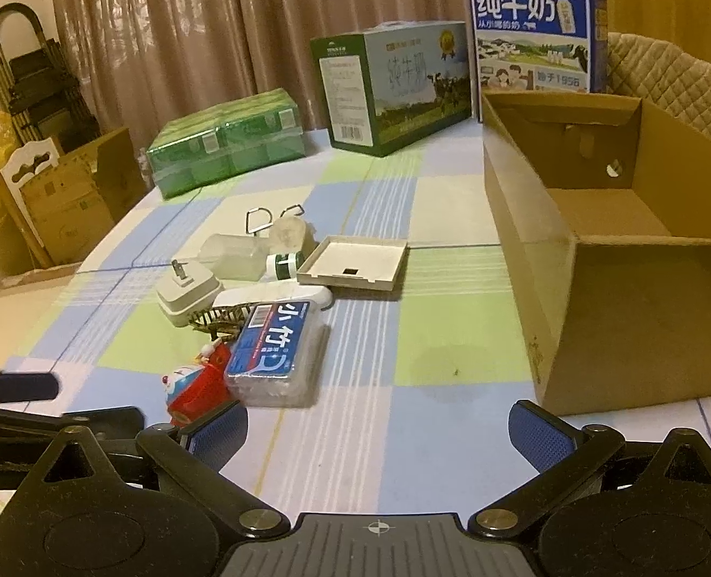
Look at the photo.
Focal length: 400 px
Query: Identify whichever of the open cardboard box at <649, 278> and the spot at <489, 69> lies farther from the camera. Answer in JSON.
Result: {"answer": "spot at <489, 69>"}
Query: Identify whichever of the spot at <285, 128> and the spot at <410, 464> lies farther from the camera. Answer in JSON.
Result: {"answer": "spot at <285, 128>"}
Query: Identify whichever of the spot at <474, 487> and the spot at <551, 156> lies farther from the camera. Answer in JSON.
Result: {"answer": "spot at <551, 156>"}
Query: Identify whichever of the spot at <286, 168> and the spot at <258, 259> lies farther from the camera. Answer in JSON.
Result: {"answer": "spot at <286, 168>"}
